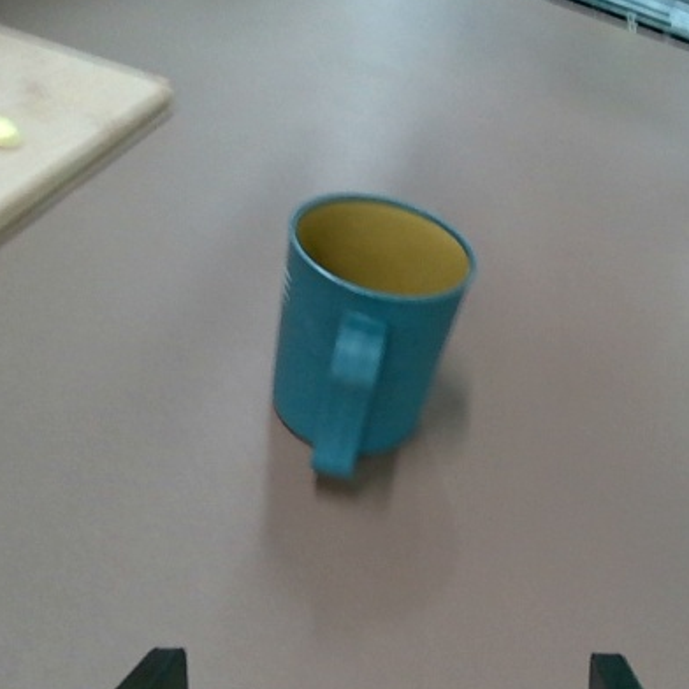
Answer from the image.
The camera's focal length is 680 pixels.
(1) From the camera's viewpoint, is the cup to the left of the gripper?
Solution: Yes
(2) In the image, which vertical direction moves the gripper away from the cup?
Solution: down
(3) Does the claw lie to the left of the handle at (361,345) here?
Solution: No
